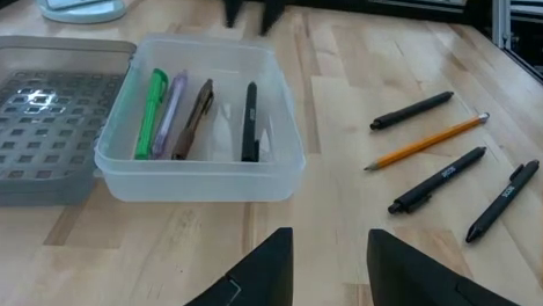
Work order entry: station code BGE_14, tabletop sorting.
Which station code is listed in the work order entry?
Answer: The station code listed is BGE_14.
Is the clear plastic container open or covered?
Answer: Open, with no lid on.
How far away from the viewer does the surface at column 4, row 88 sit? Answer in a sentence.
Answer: From the lens, the surface at column 4, row 88 is about 36.8 centimeters away.
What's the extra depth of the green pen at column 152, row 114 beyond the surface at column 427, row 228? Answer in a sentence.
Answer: Along the depth axis, the green pen at column 152, row 114 lies beyond the surface at column 427, row 228 by 6.5 centimeters.
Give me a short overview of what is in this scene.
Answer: A wooden tabletop holds a clear plastic container with several pens in it, next to a grey item with a grid of small squares. More dark pens and an orange pencil lie loose on the right. Black gripper fingers show at the bottom edge.
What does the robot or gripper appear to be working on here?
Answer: It seems to be sorting writing tools into or out of a container.
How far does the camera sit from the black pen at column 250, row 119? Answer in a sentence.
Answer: Measured from the camera, the black pen at column 250, row 119 is 34.4 centimeters away.
